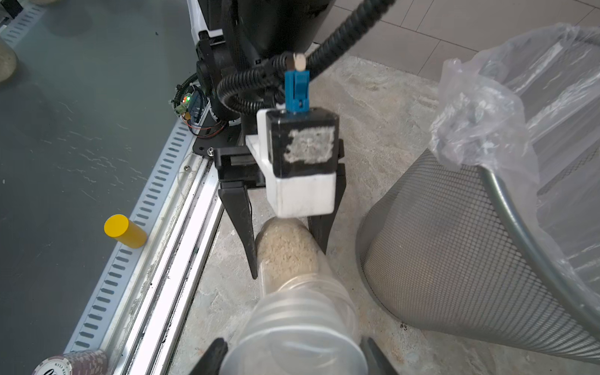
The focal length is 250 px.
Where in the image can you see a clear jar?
(290, 279)

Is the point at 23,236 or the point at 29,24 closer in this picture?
the point at 23,236

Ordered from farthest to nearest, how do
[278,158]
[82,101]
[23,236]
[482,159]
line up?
[82,101] > [23,236] > [482,159] > [278,158]

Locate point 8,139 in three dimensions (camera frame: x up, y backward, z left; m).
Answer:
(0.076, -0.409, 0.497)

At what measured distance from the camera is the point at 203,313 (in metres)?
0.353

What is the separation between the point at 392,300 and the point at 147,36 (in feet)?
2.227

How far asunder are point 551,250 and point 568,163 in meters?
0.211

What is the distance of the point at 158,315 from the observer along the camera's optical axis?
0.340 m

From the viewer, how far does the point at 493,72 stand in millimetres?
236

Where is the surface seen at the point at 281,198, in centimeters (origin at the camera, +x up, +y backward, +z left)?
(-0.6, -12.1, 0.9)

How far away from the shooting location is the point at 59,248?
35.3 centimetres

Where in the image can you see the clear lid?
[290, 360]

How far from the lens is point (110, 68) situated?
1.643 feet

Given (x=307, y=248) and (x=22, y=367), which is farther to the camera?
(x=22, y=367)

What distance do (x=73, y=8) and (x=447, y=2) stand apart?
800 millimetres

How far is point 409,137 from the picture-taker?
0.561 meters

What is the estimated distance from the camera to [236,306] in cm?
36.5

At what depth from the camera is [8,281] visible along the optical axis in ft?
1.066

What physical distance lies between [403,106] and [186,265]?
54.7 cm
